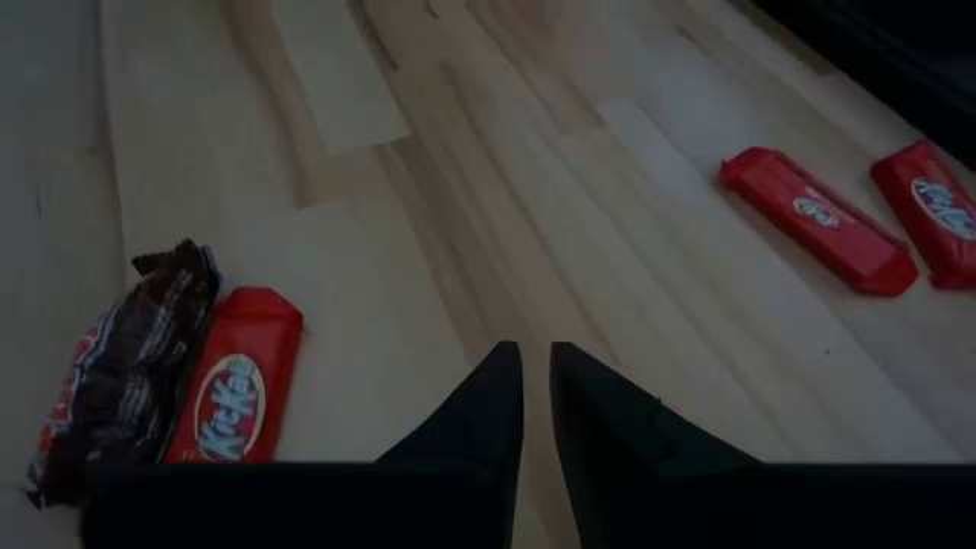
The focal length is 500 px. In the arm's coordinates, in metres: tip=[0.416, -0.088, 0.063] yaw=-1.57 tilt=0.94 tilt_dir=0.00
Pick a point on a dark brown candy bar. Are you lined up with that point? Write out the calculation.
Dark brown candy bar: pixel (110, 420)
Going straight down, the gripper lands at: (521, 449)
Gap right in the picture ≈ -0.126 m
Gap up in the picture ≈ 0.001 m
Picture right, in the arm's axes = (cos(yaw), sin(yaw)) = (cos(-1.57), sin(-1.57)) = (0.001, -1.000)
Picture up, in the arm's axes = (-sin(yaw), cos(yaw)) = (1.000, 0.001)
Move = gap right * picture right + gap up * picture up = -0.126 * (0.001, -1.000) + 0.001 * (1.000, 0.001) = (0.001, 0.126) m
Target = tip + move = (0.416, -0.088) + (0.001, 0.126) = (0.417, 0.038) m
Distance to move = sqrt(0.001^2 + 0.126^2) = 0.126 m
Lined up (within 0.02 m)? 0.126 >= 0.02, so no
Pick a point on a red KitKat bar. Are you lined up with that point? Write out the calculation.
Red KitKat bar: pixel (845, 238)
Going straight down, the gripper lands at: (521, 449)
Gap right in the picture ≈ 0.141 m
Gap up in the picture ≈ 0.087 m
Picture right, in the arm's axes = (cos(yaw), sin(yaw)) = (cos(-1.57), sin(-1.57)) = (0.001, -1.000)
Picture up, in the arm's axes = (-sin(yaw), cos(yaw)) = (1.000, 0.001)
Move = gap right * picture right + gap up * picture up = 0.141 * (0.001, -1.000) + 0.087 * (1.000, 0.001) = (0.087, -0.141) m
Target = tip + move = (0.416, -0.088) + (0.087, -0.141) = (0.503, -0.229) m
Distance to move = sqrt(0.087^2 + (-0.141)^2) = 0.166 m
Lined up (within 0.02 m)? 0.166 >= 0.02, so no
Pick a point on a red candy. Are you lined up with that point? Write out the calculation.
Red candy: pixel (229, 426)
Going straight down, the gripper lands at: (521, 449)
Gap right in the picture ≈ -0.095 m
Gap up in the picture ≈ 0.003 m
Picture right, in the arm's axes = (cos(yaw), sin(yaw)) = (cos(-1.57), sin(-1.57)) = (0.001, -1.000)
Picture up, in the arm's axes = (-sin(yaw), cos(yaw)) = (1.000, 0.001)
Move = gap right * picture right + gap up * picture up = -0.095 * (0.001, -1.000) + 0.003 * (1.000, 0.001) = (0.003, 0.095) m
Target = tip + move = (0.416, -0.088) + (0.003, 0.095) = (0.419, 0.007) m
Distance to move = sqrt(0.003^2 + 0.095^2) = 0.095 m
Lined up (within 0.02 m)? 0.095 >= 0.02, so no
